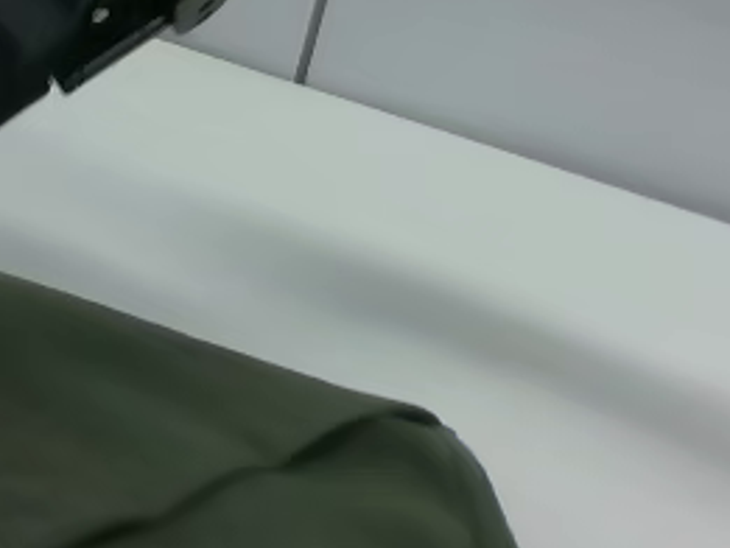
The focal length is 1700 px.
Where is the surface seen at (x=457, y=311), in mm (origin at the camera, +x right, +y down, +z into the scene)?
(32, 13, 617)

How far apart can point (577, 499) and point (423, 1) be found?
0.37 meters

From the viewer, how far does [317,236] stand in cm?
64.8

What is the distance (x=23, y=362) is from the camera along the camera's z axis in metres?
0.47

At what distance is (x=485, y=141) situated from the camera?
32.90 inches

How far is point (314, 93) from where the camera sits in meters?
0.83

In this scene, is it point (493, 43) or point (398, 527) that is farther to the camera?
point (493, 43)

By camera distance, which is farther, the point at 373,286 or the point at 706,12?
the point at 706,12

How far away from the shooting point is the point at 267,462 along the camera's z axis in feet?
1.50

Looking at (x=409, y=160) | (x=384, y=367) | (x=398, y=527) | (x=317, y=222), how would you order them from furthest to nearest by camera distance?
(x=409, y=160), (x=317, y=222), (x=384, y=367), (x=398, y=527)

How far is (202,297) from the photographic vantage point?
56.3 cm

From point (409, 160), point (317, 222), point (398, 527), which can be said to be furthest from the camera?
point (409, 160)

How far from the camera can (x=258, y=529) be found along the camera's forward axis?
1.404 ft

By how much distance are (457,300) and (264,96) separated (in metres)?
0.22

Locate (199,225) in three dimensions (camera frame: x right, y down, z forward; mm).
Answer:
(-60, -18, 626)

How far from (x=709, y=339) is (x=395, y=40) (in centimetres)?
24.6

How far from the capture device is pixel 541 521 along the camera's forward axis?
1.598 feet

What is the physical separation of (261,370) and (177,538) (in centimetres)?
9.5

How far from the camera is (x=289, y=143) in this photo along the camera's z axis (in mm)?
749

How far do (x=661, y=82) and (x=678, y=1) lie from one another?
1.50 inches

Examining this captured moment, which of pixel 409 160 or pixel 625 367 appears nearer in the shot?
pixel 625 367

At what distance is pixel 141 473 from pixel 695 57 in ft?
1.46

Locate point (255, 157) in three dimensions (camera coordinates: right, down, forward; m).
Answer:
(-0.045, -0.049, 0.714)
